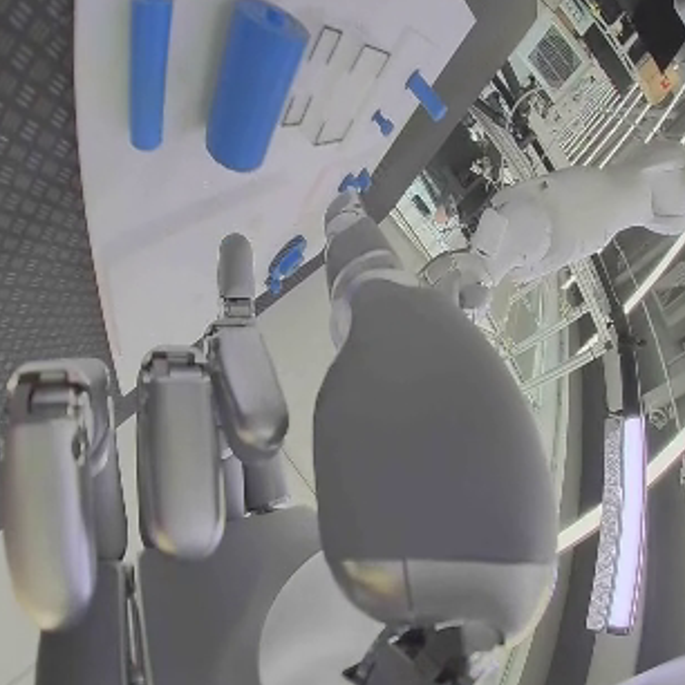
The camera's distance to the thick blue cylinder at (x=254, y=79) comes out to 9.8 cm.
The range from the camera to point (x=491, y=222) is 42.8 cm.
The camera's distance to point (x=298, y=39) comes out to 9.4 cm.
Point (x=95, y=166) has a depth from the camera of 9.3 cm.
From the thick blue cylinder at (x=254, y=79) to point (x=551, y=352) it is 260.3 cm.
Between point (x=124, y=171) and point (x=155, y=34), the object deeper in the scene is point (x=124, y=171).
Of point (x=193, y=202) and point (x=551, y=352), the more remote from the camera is point (x=551, y=352).
